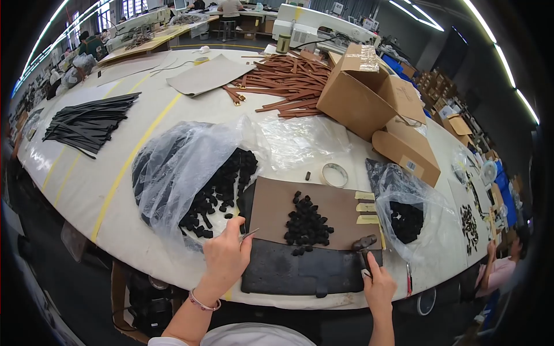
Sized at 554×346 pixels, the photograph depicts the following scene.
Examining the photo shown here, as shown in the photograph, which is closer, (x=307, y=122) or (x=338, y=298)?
(x=338, y=298)

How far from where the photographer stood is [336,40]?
44.84 inches

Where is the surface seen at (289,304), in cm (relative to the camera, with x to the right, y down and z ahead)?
(3.5, 27.5, 29.9)

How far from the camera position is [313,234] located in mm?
369

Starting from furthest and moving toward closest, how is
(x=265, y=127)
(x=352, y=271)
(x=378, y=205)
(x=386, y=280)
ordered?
(x=265, y=127)
(x=378, y=205)
(x=352, y=271)
(x=386, y=280)

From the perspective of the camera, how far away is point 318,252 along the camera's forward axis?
1.167 feet

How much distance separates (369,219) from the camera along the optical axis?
16.56 inches

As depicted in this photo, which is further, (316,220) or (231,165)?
(231,165)

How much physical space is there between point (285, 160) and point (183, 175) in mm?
275

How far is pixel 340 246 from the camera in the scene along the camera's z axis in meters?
0.369

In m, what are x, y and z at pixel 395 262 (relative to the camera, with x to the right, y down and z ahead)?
(0.364, 0.267, 0.387)

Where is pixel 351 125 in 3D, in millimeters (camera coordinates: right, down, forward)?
(296, -181, 607)

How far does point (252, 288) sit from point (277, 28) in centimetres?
160.4

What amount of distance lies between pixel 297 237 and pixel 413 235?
42.8 cm

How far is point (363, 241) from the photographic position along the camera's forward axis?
0.355m

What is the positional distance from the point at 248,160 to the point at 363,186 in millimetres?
356

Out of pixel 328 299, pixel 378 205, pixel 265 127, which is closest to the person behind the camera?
pixel 328 299

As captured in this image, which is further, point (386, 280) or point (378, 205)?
point (378, 205)

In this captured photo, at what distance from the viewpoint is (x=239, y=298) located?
293mm

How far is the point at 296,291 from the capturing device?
30.4 cm

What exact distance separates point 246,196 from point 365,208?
32.1 centimetres

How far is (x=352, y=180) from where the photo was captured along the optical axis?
0.499 m

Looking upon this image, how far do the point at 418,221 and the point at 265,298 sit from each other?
0.577m
